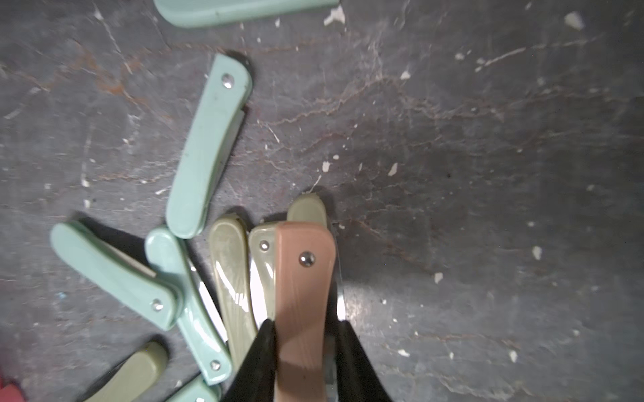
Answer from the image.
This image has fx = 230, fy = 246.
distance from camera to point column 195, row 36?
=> Its depth is about 12.4 centimeters.
